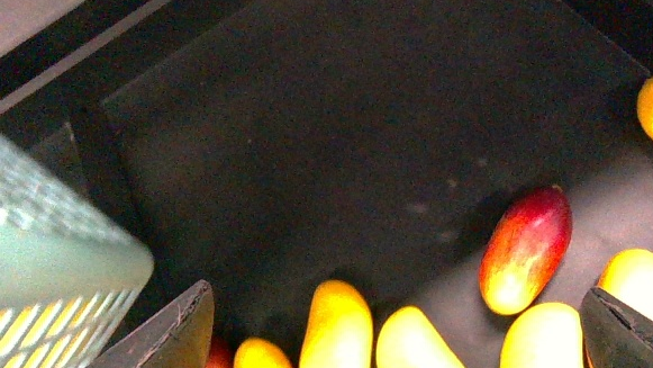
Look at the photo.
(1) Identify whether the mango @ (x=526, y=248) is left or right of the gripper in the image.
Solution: Going by the photo, right.
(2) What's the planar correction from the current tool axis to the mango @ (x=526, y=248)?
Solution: You'd move 127 millimetres right and 147 millimetres down.
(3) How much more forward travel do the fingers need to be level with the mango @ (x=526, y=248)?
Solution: 221 millimetres more.
